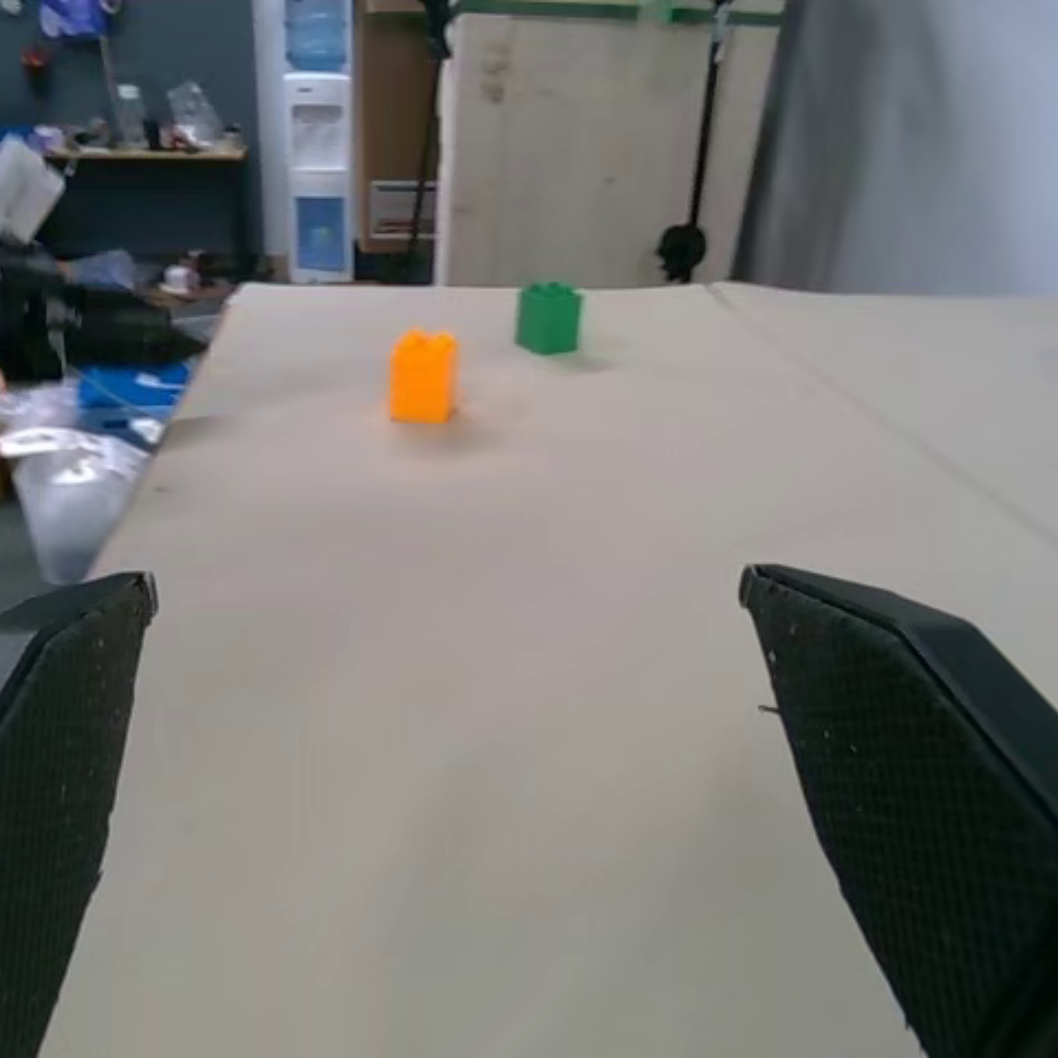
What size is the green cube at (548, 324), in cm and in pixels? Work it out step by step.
Physical size ≈ 4.6 cm
Opposite edges: (548, 283), (548, 353)
Apparent size = 353 - 283 = 70 px
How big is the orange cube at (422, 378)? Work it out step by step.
Physical size ≈ 4.5 cm
Opposite edges: (420, 423), (425, 337)
Apparent size = sqrt((425 - 420)^2 + (423 - 337)^2) = 86 px
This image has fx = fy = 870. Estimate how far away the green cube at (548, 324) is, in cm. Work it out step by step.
Depth = focal length * physical size / apparent size = 870 * 4.6 / 70 = 57.2 cm
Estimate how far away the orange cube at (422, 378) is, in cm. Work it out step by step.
Depth = focal length * physical size / apparent size = 870 * 4.5 / 86 = 45.5 cm
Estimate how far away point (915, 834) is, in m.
0.071
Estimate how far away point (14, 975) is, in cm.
6.5
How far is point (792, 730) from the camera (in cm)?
9.4
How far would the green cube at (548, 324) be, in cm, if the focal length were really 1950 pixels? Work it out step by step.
Depth = focal length * physical size / apparent size = 1950 * 4.6 / 70 = 128.1 cm
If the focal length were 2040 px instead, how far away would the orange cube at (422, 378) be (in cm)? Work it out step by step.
Depth = focal length * physical size / apparent size = 2040 * 4.5 / 86 = 106.7 cm
